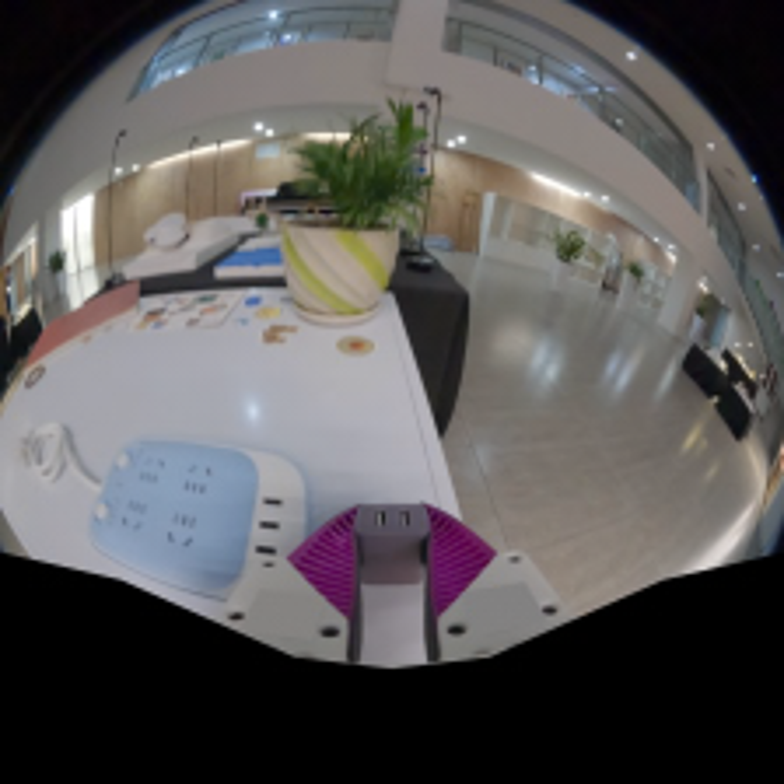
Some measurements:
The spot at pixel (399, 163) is 9.9 inches above the work surface.
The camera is 8.1 inches above the work surface.
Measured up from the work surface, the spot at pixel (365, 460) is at 0.0 inches.
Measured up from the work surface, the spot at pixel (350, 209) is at 7.1 inches.
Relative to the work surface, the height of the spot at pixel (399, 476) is 0.0 inches.
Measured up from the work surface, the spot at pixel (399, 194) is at 8.2 inches.
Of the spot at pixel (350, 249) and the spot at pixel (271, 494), the spot at pixel (271, 494) is lower.
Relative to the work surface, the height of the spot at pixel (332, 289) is 2.7 inches.
